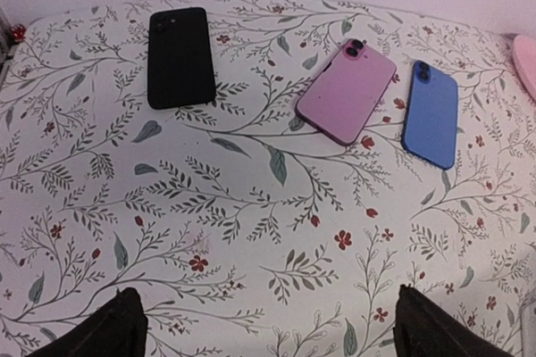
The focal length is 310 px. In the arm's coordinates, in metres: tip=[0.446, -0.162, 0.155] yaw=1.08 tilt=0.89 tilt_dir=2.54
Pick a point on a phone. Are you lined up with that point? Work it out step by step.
Phone: pixel (338, 104)
Spot straight below the gripper: (245, 295)
Gap right in the image ≈ 0.092 m
Gap up in the image ≈ 0.185 m
Image right, in the arm's axes = (cos(yaw), sin(yaw)) = (cos(1.08), sin(1.08)) = (0.471, 0.882)
Image up, in the arm's axes = (-sin(yaw), cos(yaw)) = (-0.882, 0.471)
Move = gap right × image right + gap up × image up = 0.092 × (0.471, 0.882) + 0.185 × (-0.882, 0.471) = (-0.120, 0.168) m
Target = tip + move = (0.446, -0.162) + (-0.120, 0.168) = (0.326, 0.006) m
Length of the move = √((-0.120)² + 0.168²) = 0.206 m
Lined up (within 0.02 m)? 0.206 ≥ 0.02, so no
